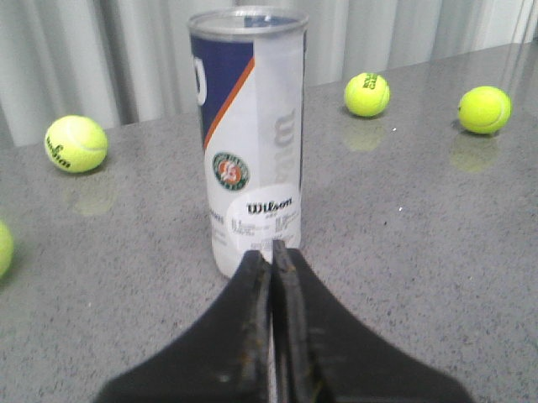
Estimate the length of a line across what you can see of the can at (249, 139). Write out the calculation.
Physical span ≈ 6.9 cm
Endpoints: (202, 144), (302, 134)
Span in the image = √((302 - 202)² + (144 - 134)²) = 100 px
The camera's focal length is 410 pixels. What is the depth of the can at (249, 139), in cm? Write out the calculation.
Distance = focal length × physical span / span in the image = 410 × 6.9 / 100 = 28.3 cm
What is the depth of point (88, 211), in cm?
44.3
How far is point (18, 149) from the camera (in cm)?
58.2
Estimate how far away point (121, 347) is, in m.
0.296
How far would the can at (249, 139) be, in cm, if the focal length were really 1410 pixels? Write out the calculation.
Distance = focal length × physical span / span in the image = 1410 × 6.9 / 100 = 97.3 cm
